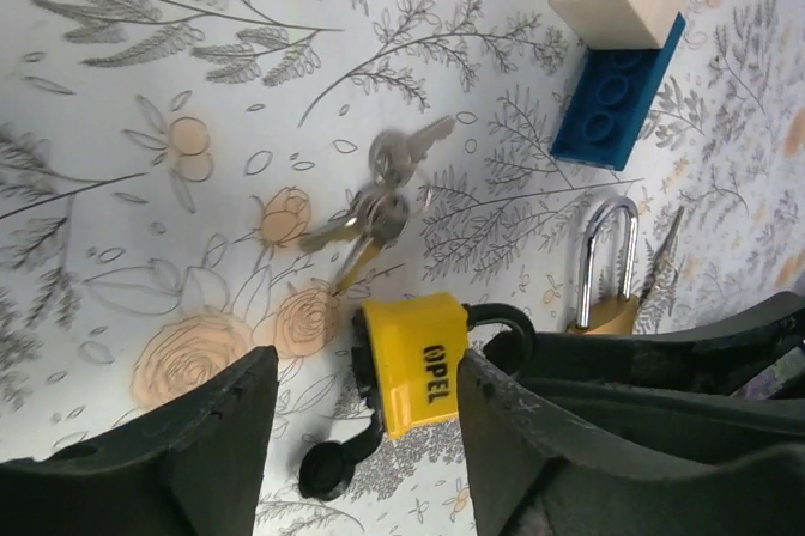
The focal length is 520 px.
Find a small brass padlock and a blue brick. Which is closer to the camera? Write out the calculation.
Small brass padlock: at (603, 320), depth ≈ 29.4 cm
Blue brick: at (624, 72), depth ≈ 21.5 cm
Depths: 21.5 < 29.4
Closer: blue brick
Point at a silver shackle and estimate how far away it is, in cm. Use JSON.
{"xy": [621, 202], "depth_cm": 27.9}
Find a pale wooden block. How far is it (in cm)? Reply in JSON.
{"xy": [617, 24], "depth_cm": 19.9}
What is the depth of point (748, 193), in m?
0.40
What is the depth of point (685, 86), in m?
0.28
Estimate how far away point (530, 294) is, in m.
0.26
